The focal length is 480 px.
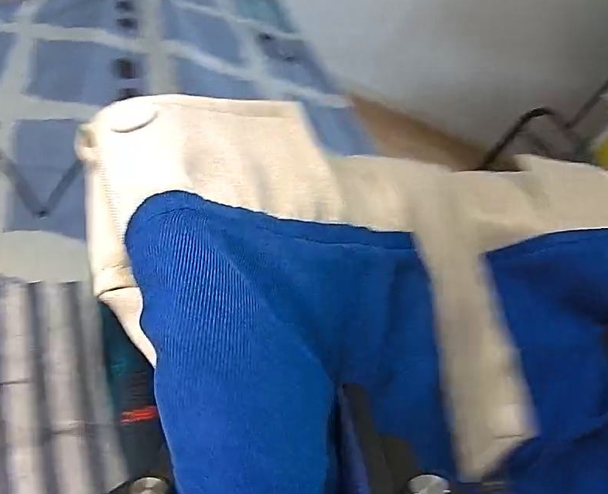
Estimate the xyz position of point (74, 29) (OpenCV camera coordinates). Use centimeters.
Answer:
(-25.3, -25.0, 45.3)

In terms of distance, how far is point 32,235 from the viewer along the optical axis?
0.919 ft

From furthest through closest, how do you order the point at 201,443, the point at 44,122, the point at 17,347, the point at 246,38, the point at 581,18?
the point at 581,18, the point at 246,38, the point at 44,122, the point at 17,347, the point at 201,443

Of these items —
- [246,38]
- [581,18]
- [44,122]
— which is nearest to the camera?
[44,122]

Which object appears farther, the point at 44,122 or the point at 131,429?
the point at 44,122

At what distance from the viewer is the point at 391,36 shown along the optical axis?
150.4 cm

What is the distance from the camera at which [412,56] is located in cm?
158.6

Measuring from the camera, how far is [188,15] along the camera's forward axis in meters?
0.606

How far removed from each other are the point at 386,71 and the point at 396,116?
0.168 meters

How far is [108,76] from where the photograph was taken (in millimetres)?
429

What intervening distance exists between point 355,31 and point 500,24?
58.2 centimetres

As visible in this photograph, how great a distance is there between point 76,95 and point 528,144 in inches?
71.09

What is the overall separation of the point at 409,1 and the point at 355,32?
0.214 meters

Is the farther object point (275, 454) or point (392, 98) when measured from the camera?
point (392, 98)

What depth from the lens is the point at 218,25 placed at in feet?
2.070

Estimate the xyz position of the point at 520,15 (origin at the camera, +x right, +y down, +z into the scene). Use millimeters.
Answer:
(821, -886, 1520)

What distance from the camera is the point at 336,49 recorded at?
58.58 inches

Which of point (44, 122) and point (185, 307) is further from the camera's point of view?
point (44, 122)

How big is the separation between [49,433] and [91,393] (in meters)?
0.032

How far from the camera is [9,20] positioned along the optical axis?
0.410 metres

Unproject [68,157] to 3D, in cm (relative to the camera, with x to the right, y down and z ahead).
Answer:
(-18.3, -7.3, 33.8)

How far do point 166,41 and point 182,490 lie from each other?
0.559 meters

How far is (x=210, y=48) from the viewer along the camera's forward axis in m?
0.567
